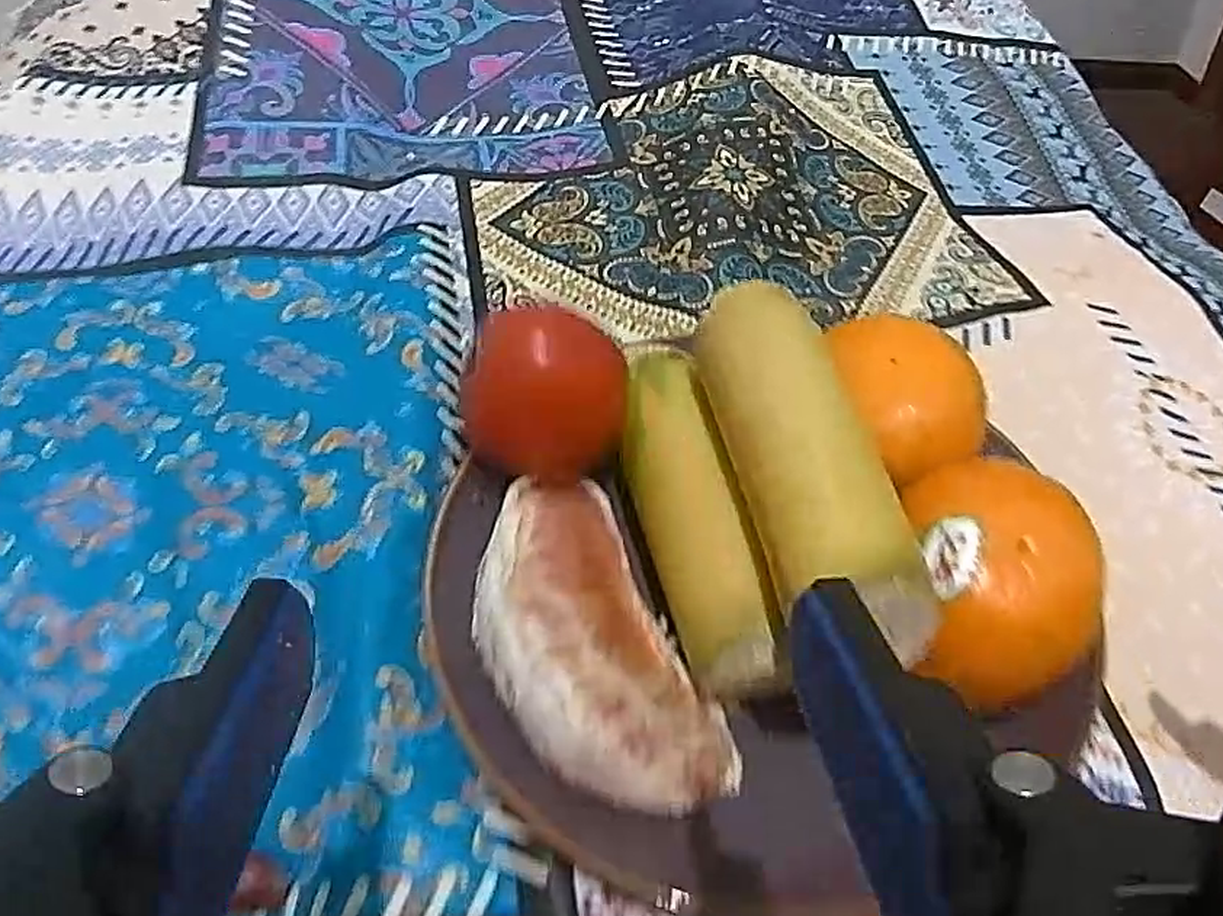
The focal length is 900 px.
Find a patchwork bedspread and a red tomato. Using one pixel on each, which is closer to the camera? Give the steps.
Patchwork bedspread: pixel (89, 446), depth ≈ 26.1 cm
Red tomato: pixel (545, 391), depth ≈ 23.6 cm
Compare the depths: 23.6 < 26.1
Answer: red tomato
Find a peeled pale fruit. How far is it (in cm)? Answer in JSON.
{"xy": [588, 665], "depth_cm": 20.1}
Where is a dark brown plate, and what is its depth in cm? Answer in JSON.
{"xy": [785, 858], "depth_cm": 18.4}
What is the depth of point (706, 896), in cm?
17.1
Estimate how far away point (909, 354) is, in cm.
24.8
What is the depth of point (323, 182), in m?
0.376
